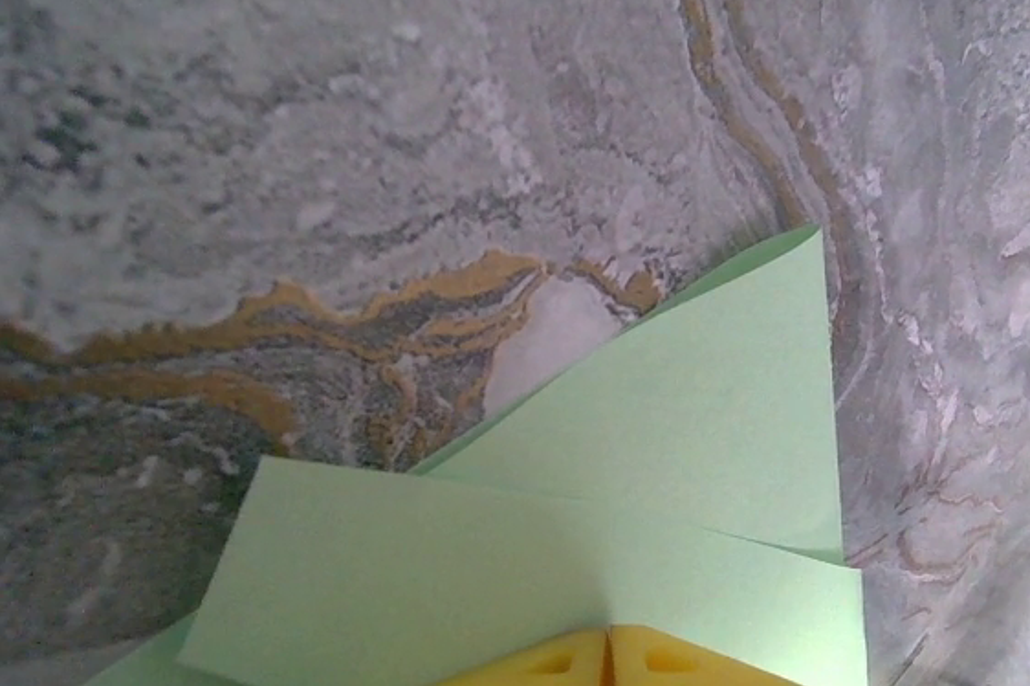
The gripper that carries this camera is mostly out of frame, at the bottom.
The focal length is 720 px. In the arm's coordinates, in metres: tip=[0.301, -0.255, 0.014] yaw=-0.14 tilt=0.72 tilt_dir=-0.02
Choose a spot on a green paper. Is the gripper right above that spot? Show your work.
Green paper: pixel (365, 586)
Where the gripper would land: (597, 661)
Error right in the image ≈ -0.029 m
Error up in the image ≈ 0.026 m
Image right, in the arm's axes = (cos(yaw), sin(yaw)) = (cos(-0.14), sin(-0.14)) = (0.990, -0.140)
Image up, in the arm's axes = (-sin(yaw), cos(yaw)) = (0.140, 0.990)
Move = error right × image right + error up × image up = -0.029 × (0.990, -0.140) + 0.026 × (0.140, 0.990) = (-0.025, 0.030) m
Target = tip + move = (0.301, -0.255) + (-0.025, 0.030) = (0.276, -0.225) m
Distance to move = √((-0.025)² + 0.030²) = 0.039 m
Lined up (within 0.02 m)? 0.039 ≥ 0.02, so no
